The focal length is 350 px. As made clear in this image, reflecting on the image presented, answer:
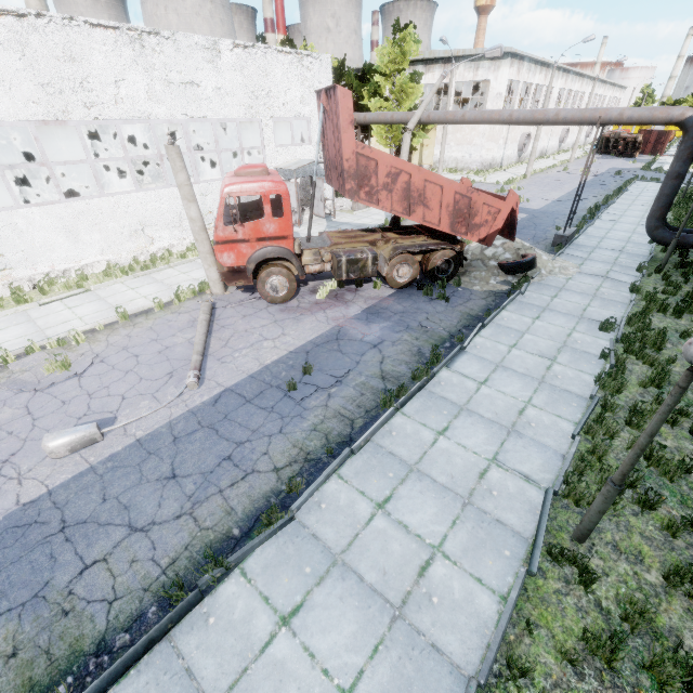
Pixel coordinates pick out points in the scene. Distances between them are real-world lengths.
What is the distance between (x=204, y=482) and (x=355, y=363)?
4.33 metres

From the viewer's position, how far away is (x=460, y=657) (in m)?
3.99

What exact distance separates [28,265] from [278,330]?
395 inches

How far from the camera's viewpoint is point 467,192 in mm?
10875

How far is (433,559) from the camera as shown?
4883mm

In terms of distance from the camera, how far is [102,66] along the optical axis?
12078mm

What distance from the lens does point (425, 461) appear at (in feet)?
20.5

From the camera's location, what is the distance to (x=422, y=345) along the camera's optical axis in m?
9.41

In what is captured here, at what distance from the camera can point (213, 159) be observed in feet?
79.9

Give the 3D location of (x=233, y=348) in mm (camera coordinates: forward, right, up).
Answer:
(9414, -3074, -44)

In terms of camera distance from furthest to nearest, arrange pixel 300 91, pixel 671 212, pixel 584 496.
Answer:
pixel 671 212 → pixel 300 91 → pixel 584 496

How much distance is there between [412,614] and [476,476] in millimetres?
2443

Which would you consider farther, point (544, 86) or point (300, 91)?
point (544, 86)

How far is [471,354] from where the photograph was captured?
353 inches

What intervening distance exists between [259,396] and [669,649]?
723 centimetres

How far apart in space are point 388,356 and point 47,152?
22543mm

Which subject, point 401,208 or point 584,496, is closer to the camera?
point 584,496

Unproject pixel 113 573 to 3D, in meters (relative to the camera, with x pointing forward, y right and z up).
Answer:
(4.77, -3.21, -3.13)

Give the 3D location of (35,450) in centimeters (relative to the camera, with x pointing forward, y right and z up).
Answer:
(655, -589, -198)

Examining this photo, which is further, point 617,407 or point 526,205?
point 526,205

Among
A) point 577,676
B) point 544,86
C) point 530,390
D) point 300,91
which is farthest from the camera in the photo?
point 544,86

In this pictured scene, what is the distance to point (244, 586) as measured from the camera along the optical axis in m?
4.62

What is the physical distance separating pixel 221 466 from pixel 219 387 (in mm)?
2302
